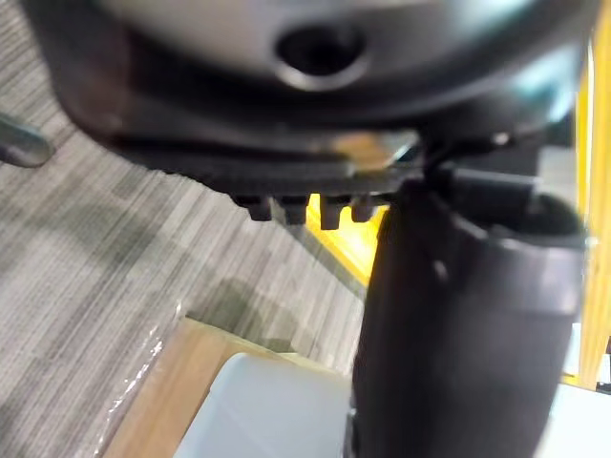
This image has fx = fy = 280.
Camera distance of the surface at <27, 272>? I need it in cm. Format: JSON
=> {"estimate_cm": 48.5}
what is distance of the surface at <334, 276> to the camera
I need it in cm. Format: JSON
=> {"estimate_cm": 116.7}
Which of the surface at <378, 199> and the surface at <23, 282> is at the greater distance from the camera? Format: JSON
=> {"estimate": "surface at <23, 282>"}
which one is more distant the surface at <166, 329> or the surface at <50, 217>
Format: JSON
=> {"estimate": "surface at <166, 329>"}
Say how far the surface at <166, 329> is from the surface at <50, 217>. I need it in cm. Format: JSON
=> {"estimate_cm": 32.3}
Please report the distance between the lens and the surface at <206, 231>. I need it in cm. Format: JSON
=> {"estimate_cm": 72.9}
